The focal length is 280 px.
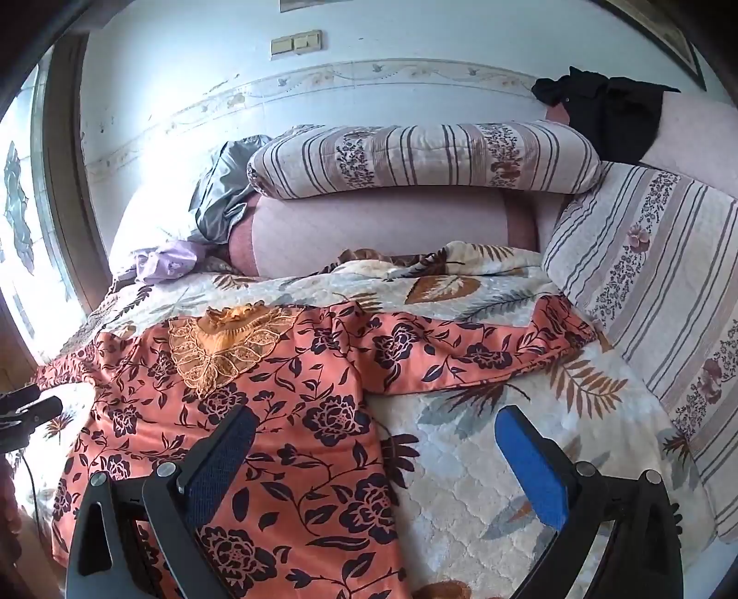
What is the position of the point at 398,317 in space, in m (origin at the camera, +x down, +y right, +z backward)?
(-0.015, 0.042, -0.440)

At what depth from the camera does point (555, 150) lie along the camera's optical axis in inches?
14.27

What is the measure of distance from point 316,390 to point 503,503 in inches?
10.11

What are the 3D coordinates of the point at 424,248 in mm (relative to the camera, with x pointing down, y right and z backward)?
(-180, 121, -626)

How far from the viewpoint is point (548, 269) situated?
0.533 meters

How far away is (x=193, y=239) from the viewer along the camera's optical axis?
62.9 centimetres

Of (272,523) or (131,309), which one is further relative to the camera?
(131,309)

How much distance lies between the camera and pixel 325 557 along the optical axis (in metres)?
0.175

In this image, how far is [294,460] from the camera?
0.263 m

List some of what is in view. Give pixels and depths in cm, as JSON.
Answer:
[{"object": "bedspread", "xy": [485, 461], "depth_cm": 25.6}, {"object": "blouse", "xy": [277, 415], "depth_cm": 32.0}]

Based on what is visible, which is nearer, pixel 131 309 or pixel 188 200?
pixel 131 309

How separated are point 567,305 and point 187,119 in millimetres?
1273

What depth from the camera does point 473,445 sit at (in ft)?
0.900

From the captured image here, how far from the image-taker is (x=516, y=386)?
0.328 metres

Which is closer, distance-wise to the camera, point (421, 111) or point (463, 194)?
point (463, 194)

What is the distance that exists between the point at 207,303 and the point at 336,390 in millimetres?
424

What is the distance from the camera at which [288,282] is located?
0.623 m

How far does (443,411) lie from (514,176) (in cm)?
45.5
